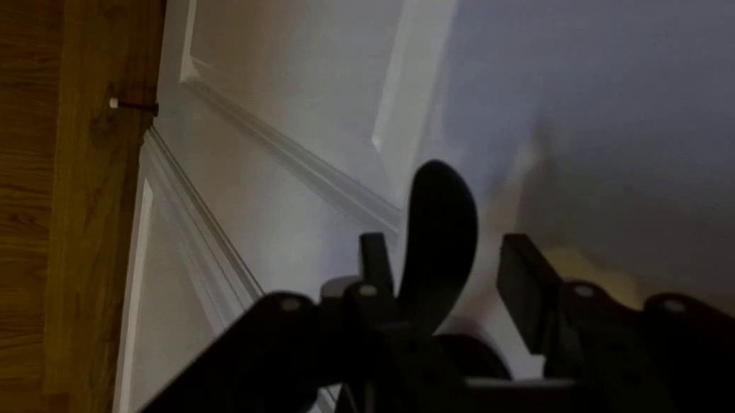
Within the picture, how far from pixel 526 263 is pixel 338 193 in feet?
0.625

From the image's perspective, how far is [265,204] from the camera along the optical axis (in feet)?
1.431

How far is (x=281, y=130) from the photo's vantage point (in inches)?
16.51

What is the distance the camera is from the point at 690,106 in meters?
0.151

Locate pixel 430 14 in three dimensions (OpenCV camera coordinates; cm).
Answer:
(3.0, -9.4, 25.7)

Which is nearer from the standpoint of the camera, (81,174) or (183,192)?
(183,192)

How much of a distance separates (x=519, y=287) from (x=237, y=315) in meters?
0.333

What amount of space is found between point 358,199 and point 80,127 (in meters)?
0.819

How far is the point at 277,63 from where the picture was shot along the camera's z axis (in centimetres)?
43.6

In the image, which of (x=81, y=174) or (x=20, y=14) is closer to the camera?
(x=20, y=14)

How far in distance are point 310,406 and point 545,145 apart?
0.126 metres

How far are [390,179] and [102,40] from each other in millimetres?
831

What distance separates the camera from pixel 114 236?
101.6 cm

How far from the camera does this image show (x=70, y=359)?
1.048m

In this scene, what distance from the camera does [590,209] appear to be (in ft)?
0.575

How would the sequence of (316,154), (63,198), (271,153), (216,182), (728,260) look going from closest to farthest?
(728,260)
(316,154)
(271,153)
(216,182)
(63,198)

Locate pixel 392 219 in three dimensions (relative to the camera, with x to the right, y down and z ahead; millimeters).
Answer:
(13, 7, 274)

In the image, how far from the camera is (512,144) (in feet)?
0.675

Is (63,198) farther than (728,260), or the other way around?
(63,198)

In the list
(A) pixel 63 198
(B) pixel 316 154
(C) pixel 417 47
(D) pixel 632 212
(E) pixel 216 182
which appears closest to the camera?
(D) pixel 632 212

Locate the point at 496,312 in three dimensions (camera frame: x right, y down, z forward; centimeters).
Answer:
(5.1, 4.2, 20.5)

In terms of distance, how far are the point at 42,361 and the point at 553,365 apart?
117.1cm

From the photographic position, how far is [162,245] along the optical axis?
0.797 meters
